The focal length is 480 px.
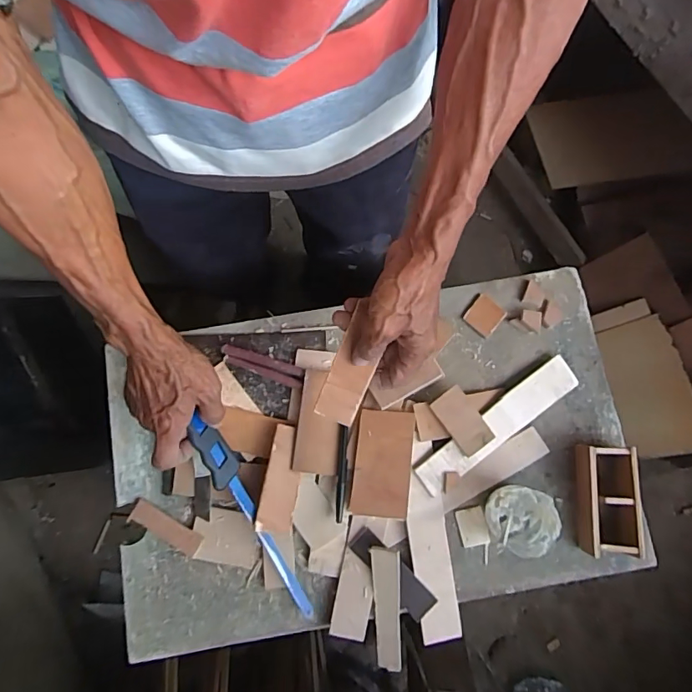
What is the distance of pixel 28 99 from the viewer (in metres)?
0.286

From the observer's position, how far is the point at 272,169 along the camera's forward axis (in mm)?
432

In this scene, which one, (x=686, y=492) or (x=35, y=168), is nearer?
(x=35, y=168)

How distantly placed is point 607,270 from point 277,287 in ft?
2.238

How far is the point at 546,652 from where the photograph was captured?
101.0 centimetres

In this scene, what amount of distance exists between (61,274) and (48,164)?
81 mm

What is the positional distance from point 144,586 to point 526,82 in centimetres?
57.8

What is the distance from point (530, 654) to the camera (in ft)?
3.298

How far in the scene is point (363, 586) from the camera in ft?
1.665

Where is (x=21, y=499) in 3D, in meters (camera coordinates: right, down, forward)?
(-0.687, 0.324, 1.020)

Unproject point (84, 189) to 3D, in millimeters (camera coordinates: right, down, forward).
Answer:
(-178, -107, 329)

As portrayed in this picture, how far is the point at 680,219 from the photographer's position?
3.738 ft

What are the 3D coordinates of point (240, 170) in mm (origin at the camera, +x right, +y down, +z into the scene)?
(-95, -159, 435)

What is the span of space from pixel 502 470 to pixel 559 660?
749 millimetres

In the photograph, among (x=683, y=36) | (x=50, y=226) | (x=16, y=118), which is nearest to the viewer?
(x=16, y=118)

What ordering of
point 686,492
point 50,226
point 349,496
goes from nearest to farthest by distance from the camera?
1. point 50,226
2. point 349,496
3. point 686,492

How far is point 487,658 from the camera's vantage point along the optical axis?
99.9cm

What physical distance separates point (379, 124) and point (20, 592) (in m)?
1.062

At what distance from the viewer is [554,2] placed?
0.927ft

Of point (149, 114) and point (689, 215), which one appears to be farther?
point (689, 215)

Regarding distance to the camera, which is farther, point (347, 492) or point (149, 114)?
point (347, 492)

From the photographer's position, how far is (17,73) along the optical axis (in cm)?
27.4

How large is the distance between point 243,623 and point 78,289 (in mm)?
380
